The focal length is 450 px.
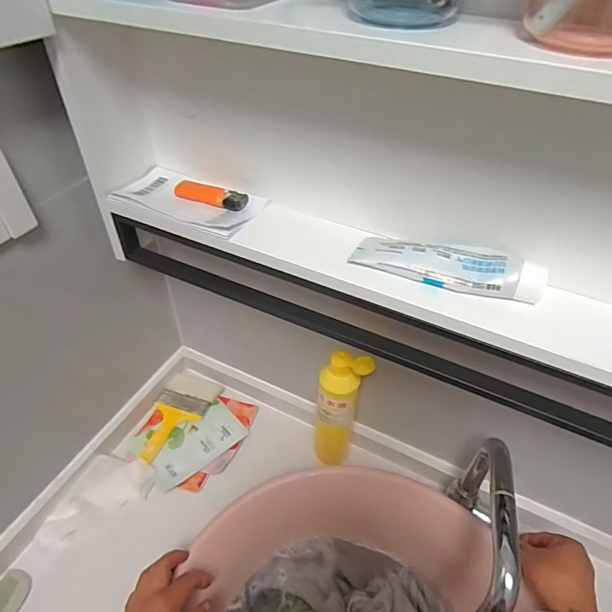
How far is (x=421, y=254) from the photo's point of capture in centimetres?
41.1

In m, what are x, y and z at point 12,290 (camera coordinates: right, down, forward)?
(-0.334, -0.018, 0.516)

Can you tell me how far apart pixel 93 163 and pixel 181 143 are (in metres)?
0.112

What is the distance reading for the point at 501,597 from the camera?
39.0 centimetres

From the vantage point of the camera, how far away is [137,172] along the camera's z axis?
0.536 m

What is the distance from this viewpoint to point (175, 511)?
66.3cm

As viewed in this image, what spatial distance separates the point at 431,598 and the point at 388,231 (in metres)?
0.511

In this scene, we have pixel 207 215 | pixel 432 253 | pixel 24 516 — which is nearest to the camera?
pixel 432 253

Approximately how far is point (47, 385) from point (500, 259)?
0.598 meters

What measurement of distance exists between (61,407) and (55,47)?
47.7 cm

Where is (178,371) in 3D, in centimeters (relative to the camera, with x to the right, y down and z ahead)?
(-23.0, 11.8, 81.9)

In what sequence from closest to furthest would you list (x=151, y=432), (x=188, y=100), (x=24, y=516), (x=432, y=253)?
(x=432, y=253), (x=188, y=100), (x=24, y=516), (x=151, y=432)

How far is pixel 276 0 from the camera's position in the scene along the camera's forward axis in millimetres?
357

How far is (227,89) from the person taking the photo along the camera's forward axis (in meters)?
0.546

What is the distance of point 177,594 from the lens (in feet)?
1.586

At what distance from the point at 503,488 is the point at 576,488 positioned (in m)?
0.330

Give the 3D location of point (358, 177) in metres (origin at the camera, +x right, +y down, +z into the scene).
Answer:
(0.075, -0.184, 0.651)

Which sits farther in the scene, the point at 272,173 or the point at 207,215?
the point at 272,173

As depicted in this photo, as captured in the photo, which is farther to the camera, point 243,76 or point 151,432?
point 151,432

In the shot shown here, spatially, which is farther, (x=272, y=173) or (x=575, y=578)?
(x=272, y=173)

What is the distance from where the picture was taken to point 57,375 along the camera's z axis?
63.6cm

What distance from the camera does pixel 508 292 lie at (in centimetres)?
38.5

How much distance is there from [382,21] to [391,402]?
1.724 ft
